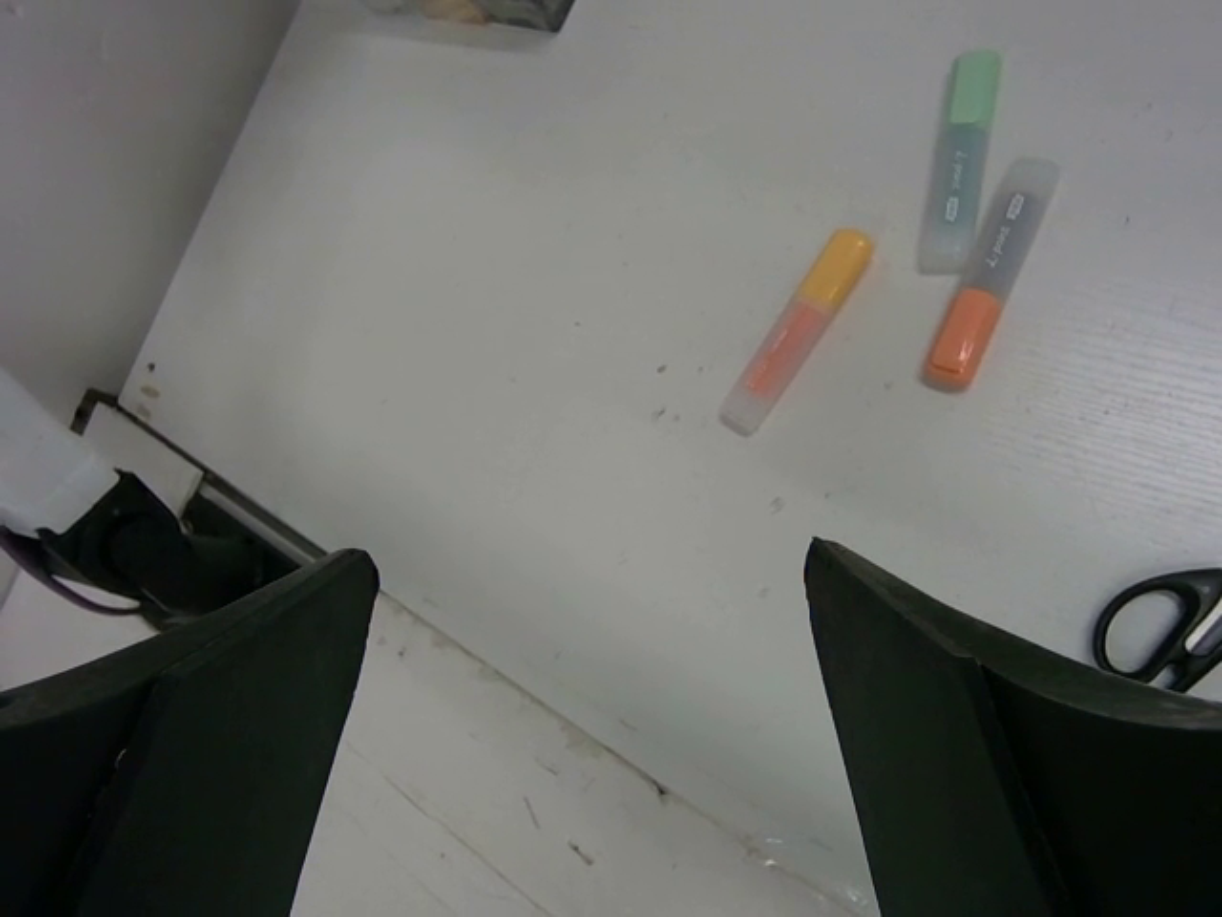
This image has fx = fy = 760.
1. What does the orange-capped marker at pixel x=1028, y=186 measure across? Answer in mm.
22
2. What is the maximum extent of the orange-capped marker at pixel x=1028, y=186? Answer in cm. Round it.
13
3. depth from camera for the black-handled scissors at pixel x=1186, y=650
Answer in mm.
304
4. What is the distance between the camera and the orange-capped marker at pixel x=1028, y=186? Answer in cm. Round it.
37
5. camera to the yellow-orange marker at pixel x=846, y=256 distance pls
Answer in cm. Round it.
39
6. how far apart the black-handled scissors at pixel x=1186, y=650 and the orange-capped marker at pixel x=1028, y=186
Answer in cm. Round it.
23
